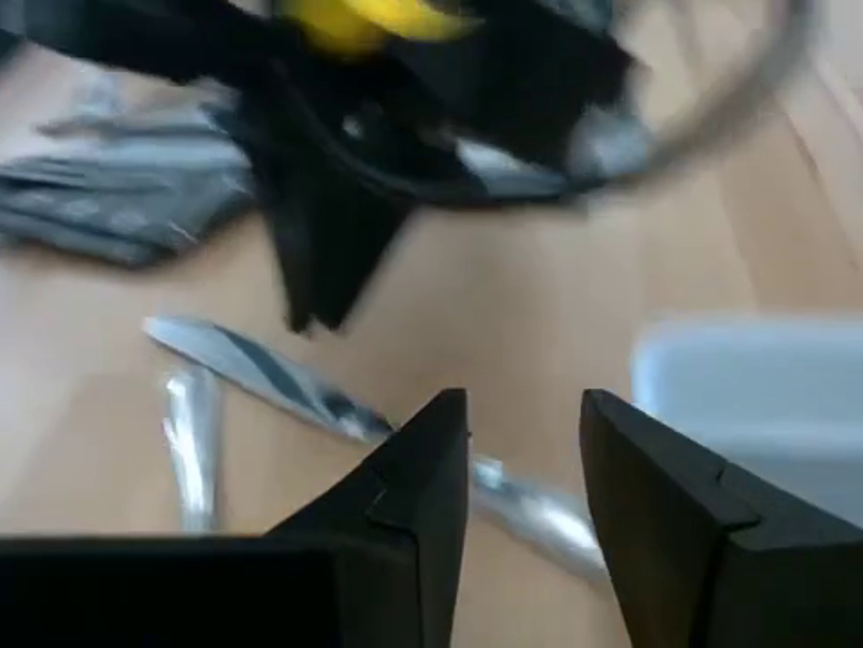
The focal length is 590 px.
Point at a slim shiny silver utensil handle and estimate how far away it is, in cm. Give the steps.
Pixel: (195, 393)
Endpoints: (169, 450), (218, 450)
Size in pixels = 218 - 169 = 49 px
True size ~ 1.9 cm
Distance from the camera = focal length * true size / size in pixels = 590 * 1.9 / 49 = 22.9 cm
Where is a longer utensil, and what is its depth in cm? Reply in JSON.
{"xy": [538, 513], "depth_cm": 19.8}
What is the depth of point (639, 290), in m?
0.257
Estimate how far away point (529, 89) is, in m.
0.145
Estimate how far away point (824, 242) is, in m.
0.269
